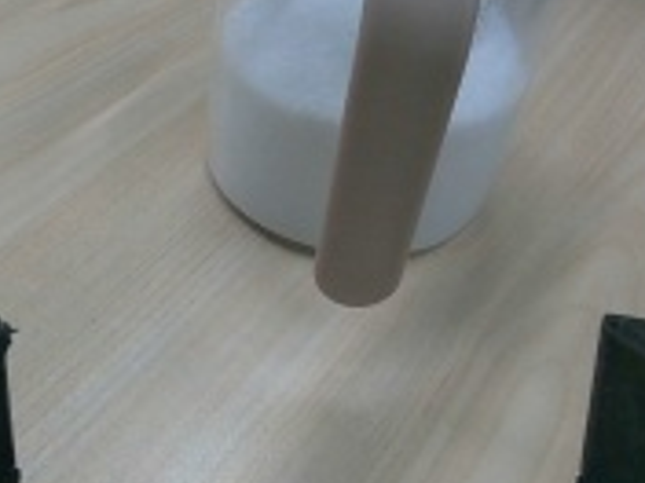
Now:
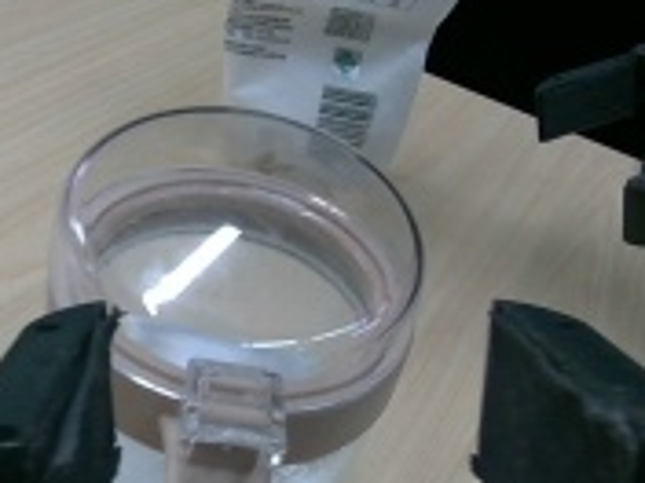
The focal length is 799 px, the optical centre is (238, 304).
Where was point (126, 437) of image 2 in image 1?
out of view
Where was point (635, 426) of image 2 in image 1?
on the gripper
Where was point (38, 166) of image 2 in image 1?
out of view
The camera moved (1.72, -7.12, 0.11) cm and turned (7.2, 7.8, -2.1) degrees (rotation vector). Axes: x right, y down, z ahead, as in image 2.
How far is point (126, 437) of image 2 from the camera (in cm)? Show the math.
Match in image 1: out of view, so can't triangulate
Depth by eye ≈ 16.2 cm
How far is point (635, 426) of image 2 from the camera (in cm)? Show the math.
Match in image 1: it moves with the camera, so can't triangulate
Depth by eye ≈ 7.4 cm
